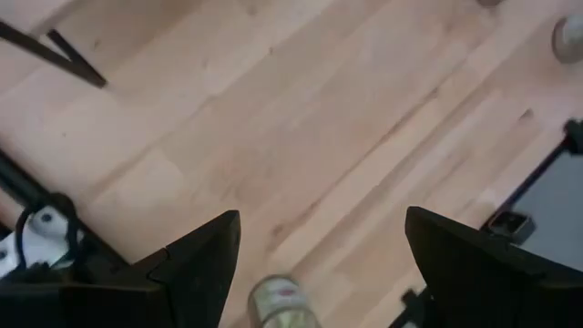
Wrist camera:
the depth at the surface at (110, 17)?
That's 0.327 meters.
What is the distance between the camera and the surface at (520, 50)?
Depth: 0.475 meters.
closer one? the surface at (395, 290) / the surface at (46, 20)
Closer: the surface at (46, 20)
Farther one, the surface at (192, 313) or the surface at (436, 210)?
That's the surface at (436, 210).
Not the pixel distance, the real one: how far is the surface at (395, 290) from the surface at (325, 249)?
About 0.138 meters, straight-line.
Can you tell how far the surface at (325, 249) is from the camera?
0.415 meters from the camera.
Could you tell me how far apart the surface at (46, 20) and the surface at (110, 17) really are?
It's about 0.156 meters.
